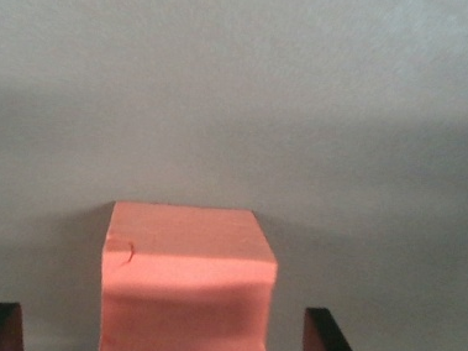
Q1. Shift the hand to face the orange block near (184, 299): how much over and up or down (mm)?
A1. Slide 7 millimetres right and 11 millimetres up.

